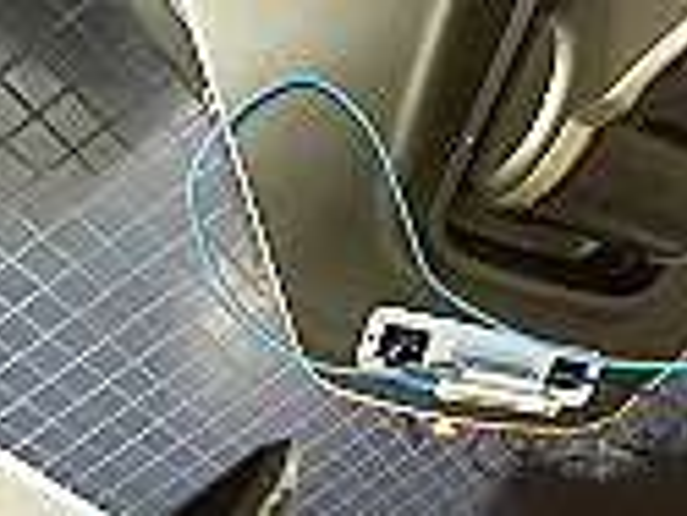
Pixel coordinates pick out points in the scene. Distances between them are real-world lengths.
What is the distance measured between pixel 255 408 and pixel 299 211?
1.793 feet

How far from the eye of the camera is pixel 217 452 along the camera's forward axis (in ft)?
2.645

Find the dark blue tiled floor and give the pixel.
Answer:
[46,277]

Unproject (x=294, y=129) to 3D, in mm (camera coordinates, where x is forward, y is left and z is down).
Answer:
(313, 31, -81)

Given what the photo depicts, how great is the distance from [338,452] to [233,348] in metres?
0.279

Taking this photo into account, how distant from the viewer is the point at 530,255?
39.9 cm

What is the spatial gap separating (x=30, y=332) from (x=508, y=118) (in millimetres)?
678

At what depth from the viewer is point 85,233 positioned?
64.1cm

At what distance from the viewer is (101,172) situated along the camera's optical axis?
61.7 cm

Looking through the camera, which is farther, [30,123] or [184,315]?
[184,315]

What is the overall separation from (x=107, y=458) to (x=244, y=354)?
28.0cm

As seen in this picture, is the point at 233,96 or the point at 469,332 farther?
the point at 469,332

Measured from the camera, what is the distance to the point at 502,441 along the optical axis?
908mm

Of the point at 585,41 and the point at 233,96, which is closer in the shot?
the point at 585,41

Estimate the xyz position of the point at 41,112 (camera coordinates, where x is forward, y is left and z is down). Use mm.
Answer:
(582, 349, -168)

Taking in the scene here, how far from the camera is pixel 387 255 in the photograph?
1.137 feet

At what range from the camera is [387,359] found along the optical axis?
0.359m

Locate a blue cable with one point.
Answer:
(206,150)

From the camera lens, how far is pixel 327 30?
302 millimetres
